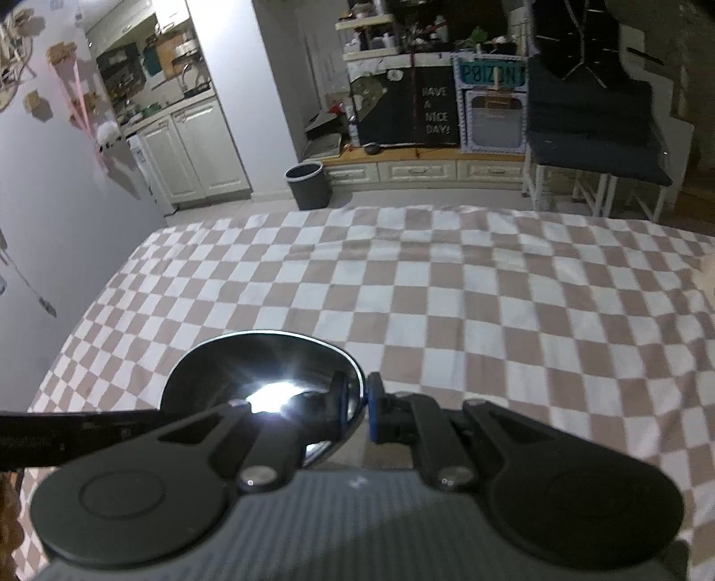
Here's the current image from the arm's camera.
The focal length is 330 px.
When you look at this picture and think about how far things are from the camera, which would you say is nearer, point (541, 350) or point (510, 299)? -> Point (541, 350).
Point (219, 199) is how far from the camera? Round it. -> 244cm.
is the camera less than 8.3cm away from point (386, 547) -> Yep.
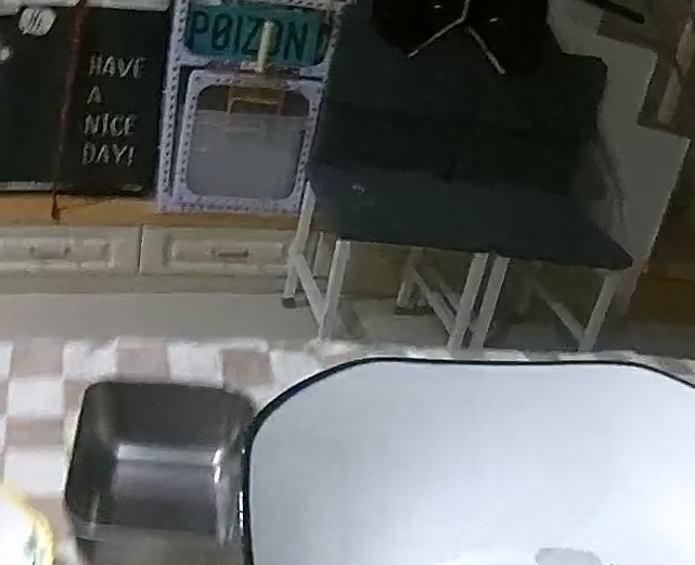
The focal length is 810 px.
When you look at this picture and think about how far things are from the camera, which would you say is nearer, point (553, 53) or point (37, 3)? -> Point (37, 3).
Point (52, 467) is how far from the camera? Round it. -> 47cm.
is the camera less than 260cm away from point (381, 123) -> Yep.
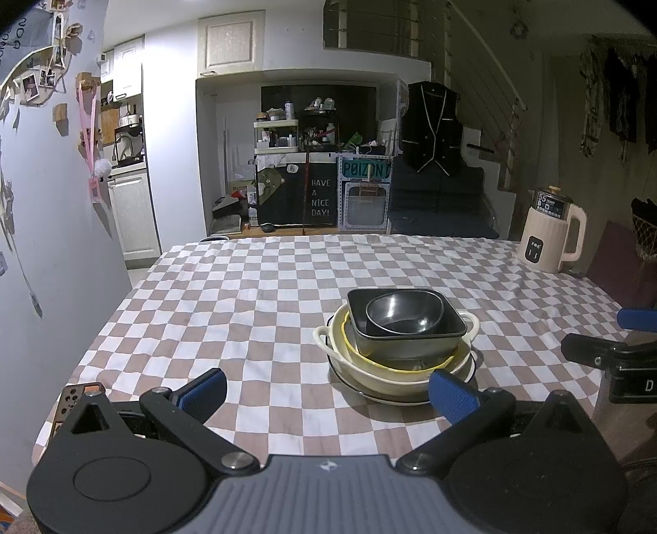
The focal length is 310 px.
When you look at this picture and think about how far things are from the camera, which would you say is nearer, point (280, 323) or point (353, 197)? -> Point (280, 323).
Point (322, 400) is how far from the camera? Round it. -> 36cm.
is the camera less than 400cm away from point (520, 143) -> Yep.
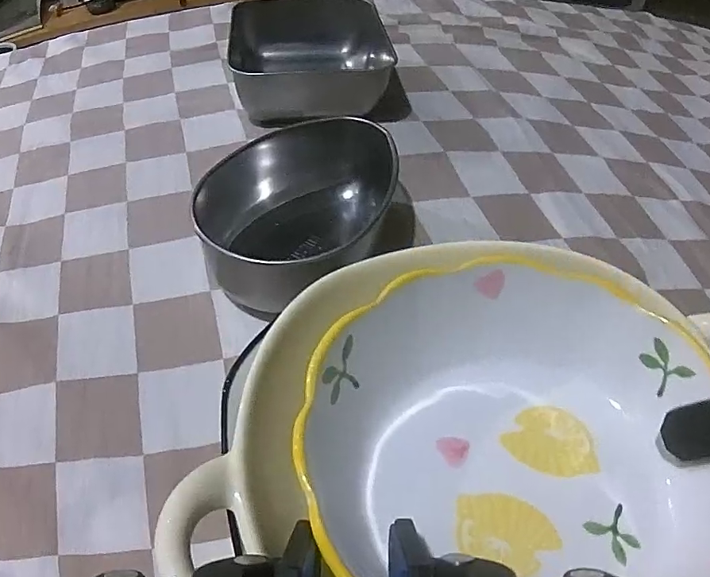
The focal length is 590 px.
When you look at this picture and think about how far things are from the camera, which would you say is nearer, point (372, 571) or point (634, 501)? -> Point (372, 571).
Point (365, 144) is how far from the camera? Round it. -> 31cm.
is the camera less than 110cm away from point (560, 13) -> Yep.
